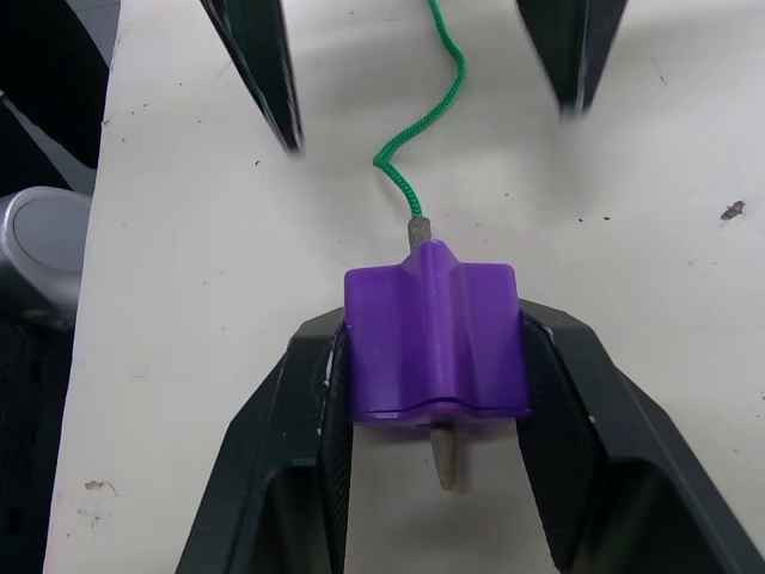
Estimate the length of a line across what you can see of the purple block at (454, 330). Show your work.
Physical size: about 3.0 cm
Edge pixels: (349, 338), (520, 326)
Size in the image = sqrt((520 - 349)^2 + (338 - 326)^2) = 171 px
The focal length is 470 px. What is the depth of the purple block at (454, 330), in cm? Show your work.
Depth = focal length * physical size / size in the image = 470 * 3.0 / 171 = 8.2 cm
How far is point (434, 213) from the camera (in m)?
0.119
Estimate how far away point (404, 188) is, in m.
0.119
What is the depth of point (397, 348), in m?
0.081
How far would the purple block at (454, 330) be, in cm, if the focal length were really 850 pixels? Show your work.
Depth = focal length * physical size / size in the image = 850 * 3.0 / 171 = 14.9 cm
